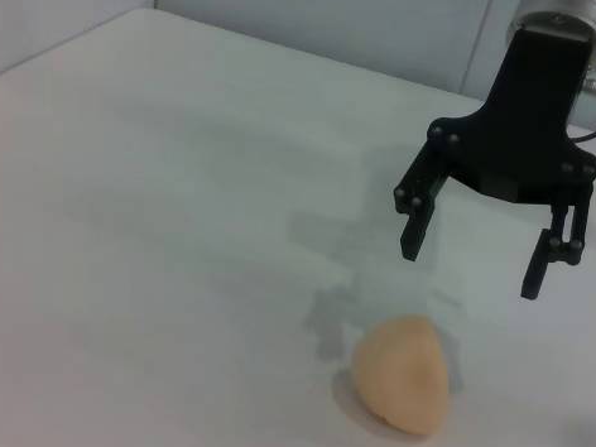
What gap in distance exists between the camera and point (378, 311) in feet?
1.80

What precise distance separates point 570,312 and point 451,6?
48.7 centimetres

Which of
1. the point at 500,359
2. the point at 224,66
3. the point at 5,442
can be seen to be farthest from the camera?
the point at 224,66

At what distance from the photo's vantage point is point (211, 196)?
635 mm

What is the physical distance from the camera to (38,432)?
1.316 feet

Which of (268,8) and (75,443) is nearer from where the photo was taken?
(75,443)

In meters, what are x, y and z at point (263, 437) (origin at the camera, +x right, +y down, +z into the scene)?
(-0.019, 0.120, 0.432)

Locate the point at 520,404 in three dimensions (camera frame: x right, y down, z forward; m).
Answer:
(0.142, 0.115, 0.494)

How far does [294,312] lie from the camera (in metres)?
0.53

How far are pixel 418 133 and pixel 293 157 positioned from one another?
0.611 ft

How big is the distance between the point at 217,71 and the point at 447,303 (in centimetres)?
43.7

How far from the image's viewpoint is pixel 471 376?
0.51 meters

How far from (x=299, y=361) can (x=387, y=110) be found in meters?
0.46

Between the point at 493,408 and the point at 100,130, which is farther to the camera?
the point at 100,130

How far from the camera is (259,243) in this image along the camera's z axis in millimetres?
589

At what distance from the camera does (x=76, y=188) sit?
1.978 feet

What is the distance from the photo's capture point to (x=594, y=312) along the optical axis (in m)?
0.61

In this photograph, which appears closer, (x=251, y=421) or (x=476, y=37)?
(x=251, y=421)

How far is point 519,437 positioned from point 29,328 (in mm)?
301

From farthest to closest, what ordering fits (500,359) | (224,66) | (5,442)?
1. (224,66)
2. (500,359)
3. (5,442)

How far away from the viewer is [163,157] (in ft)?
2.22

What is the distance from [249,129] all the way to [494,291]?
29.6cm

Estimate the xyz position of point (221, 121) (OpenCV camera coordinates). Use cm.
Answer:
(-7.6, -10.2, 76.5)
